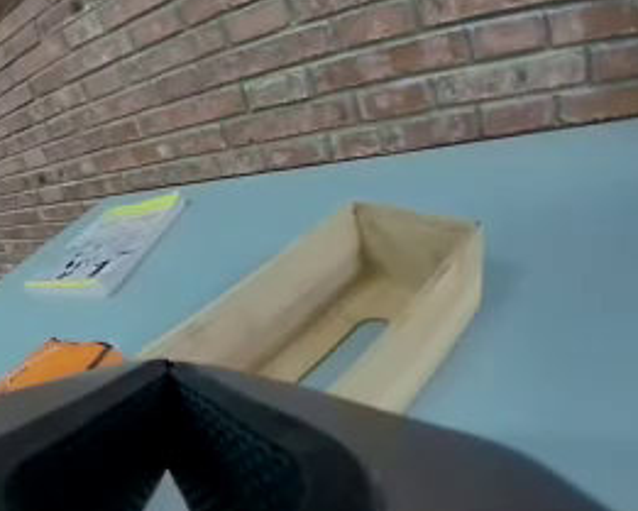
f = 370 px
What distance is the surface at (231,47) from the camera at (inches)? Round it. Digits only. 22
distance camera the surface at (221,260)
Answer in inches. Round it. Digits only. 18
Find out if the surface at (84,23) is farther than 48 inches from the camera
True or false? False
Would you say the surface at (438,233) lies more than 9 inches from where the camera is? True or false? True
